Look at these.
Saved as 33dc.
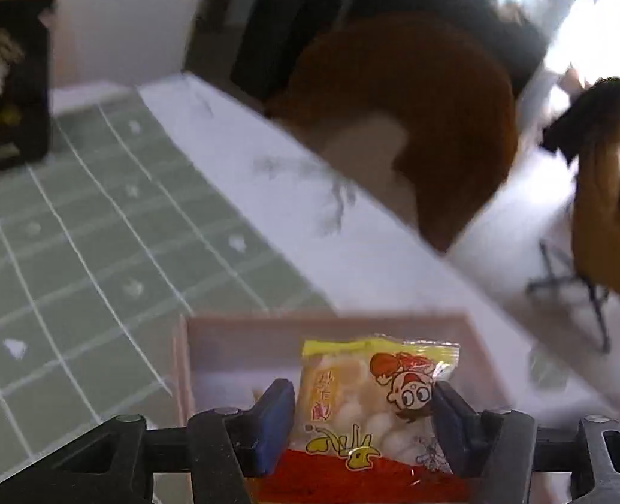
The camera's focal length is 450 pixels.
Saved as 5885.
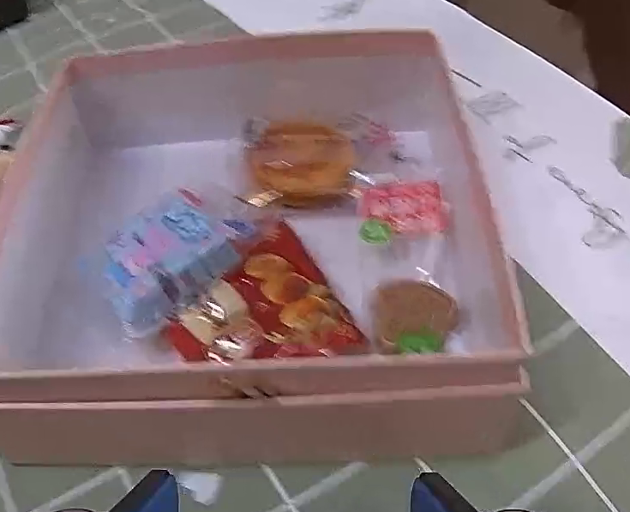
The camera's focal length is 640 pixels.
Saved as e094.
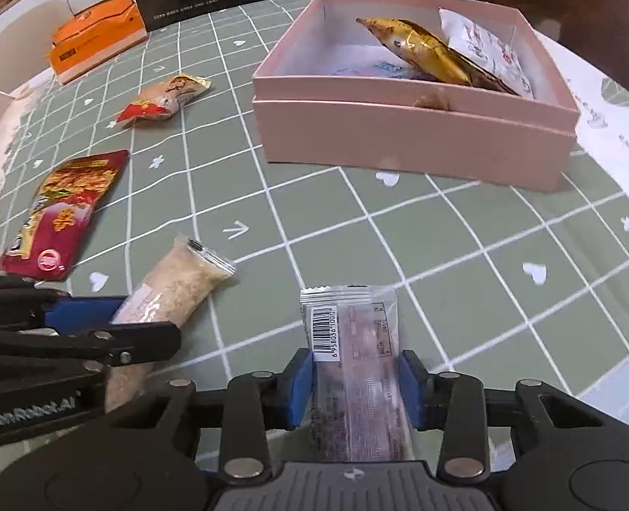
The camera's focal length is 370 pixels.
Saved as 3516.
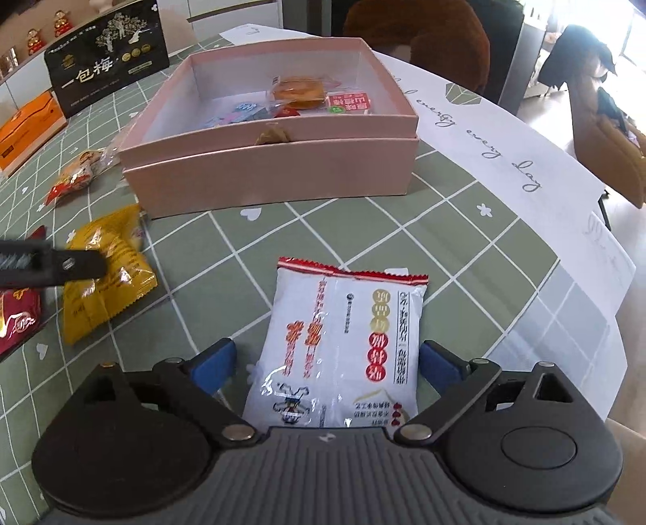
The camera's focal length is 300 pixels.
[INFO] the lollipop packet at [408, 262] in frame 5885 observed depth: 27.4 cm
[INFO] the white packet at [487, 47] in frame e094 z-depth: 24.3 cm
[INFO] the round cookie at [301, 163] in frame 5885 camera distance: 30.9 cm
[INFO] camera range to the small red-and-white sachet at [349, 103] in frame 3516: 25.1 cm
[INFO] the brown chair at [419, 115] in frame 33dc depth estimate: 83.9 cm
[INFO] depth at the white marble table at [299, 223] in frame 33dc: 41.0 cm
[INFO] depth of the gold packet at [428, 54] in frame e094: 22.6 cm
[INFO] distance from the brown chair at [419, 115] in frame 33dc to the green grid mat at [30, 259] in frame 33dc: 74.5 cm
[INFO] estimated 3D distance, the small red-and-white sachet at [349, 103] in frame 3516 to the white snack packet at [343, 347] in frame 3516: 22.5 cm
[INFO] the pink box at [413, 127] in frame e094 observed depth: 20.2 cm
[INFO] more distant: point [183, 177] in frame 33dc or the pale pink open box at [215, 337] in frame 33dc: point [183, 177] in frame 33dc
